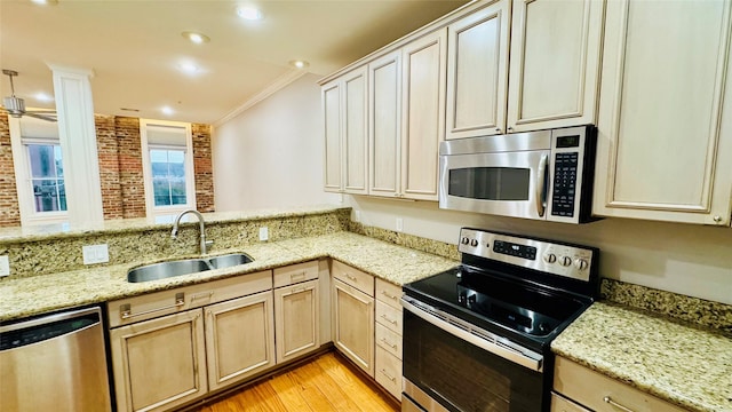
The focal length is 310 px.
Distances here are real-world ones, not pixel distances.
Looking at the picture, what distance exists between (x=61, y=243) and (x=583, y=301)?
2880mm

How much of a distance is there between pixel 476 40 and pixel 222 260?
221cm

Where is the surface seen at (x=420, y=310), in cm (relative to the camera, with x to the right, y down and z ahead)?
(27, 53, 157)

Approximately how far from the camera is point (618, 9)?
1157 millimetres

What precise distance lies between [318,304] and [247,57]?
2.24 meters

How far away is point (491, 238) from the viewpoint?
1.80 meters

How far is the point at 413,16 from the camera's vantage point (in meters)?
2.04

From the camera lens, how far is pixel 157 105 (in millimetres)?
5344

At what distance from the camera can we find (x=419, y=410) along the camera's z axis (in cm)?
167

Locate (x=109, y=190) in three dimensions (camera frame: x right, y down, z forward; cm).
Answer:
(-522, -31, 635)

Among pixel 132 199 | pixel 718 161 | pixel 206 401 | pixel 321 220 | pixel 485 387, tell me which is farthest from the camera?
pixel 132 199

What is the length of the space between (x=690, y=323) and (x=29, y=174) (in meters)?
8.66

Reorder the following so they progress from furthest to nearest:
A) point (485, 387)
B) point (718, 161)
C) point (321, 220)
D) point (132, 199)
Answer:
point (132, 199)
point (321, 220)
point (485, 387)
point (718, 161)

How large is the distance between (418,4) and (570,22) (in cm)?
93

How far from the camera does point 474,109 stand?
165 centimetres

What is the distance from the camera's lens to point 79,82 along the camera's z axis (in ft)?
10.9

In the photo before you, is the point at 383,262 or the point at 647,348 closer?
the point at 647,348

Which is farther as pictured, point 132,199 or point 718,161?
point 132,199

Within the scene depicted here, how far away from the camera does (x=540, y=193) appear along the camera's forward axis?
4.46 feet

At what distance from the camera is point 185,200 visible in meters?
7.49

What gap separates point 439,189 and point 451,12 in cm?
105

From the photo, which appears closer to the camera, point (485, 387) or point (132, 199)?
point (485, 387)

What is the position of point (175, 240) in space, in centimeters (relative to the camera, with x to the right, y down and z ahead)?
(-137, 25, 225)
